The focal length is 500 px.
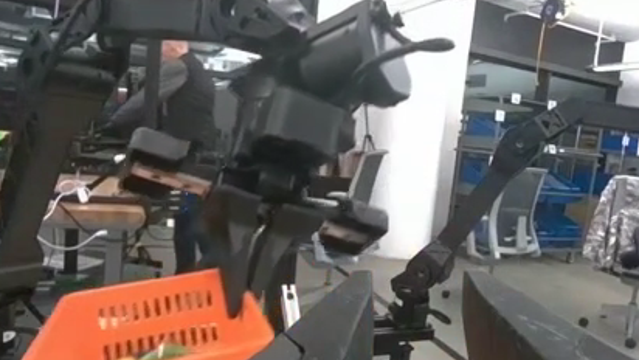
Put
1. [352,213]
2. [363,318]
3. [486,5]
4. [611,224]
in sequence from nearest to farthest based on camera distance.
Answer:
1. [363,318]
2. [352,213]
3. [611,224]
4. [486,5]

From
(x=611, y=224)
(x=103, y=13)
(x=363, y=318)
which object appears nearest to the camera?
(x=363, y=318)

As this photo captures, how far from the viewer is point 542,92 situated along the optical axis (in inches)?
199.25

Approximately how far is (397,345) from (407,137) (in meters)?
3.631

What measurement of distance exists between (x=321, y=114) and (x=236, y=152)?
0.064 meters

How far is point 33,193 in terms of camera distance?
1.936 feet

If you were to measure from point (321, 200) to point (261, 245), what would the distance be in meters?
0.057

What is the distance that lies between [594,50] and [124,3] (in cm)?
577.2

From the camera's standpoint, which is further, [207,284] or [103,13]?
[103,13]

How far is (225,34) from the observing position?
0.403m

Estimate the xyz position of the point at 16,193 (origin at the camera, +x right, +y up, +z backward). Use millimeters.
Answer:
(-327, -15, -583)

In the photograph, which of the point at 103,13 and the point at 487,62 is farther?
the point at 487,62

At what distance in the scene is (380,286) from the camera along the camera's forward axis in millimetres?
3627

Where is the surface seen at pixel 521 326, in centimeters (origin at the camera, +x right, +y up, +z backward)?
(3.1, -2.2, -7.3)

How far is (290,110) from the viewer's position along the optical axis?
1.073 ft

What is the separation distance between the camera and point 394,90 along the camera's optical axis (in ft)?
1.189

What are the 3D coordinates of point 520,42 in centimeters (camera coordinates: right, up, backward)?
(205.1, 140.3, -497.5)

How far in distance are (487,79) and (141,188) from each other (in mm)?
5028

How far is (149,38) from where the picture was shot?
47.9cm

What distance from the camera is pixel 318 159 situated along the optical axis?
0.340 metres

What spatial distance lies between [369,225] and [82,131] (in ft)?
1.202

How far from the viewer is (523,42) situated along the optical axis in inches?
196.21
